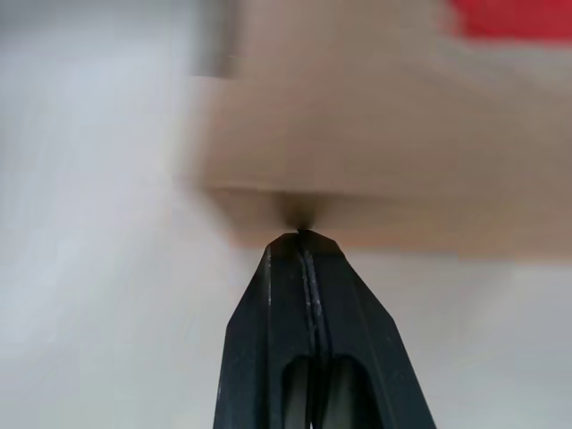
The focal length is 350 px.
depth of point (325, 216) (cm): 8.2
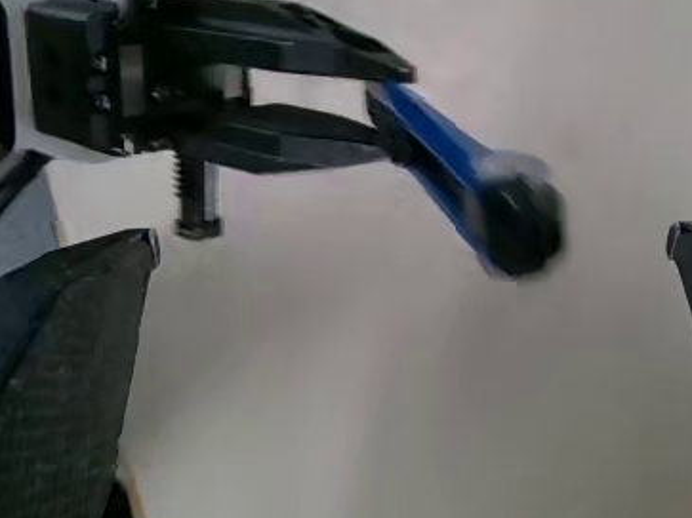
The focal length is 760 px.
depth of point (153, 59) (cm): 19.0
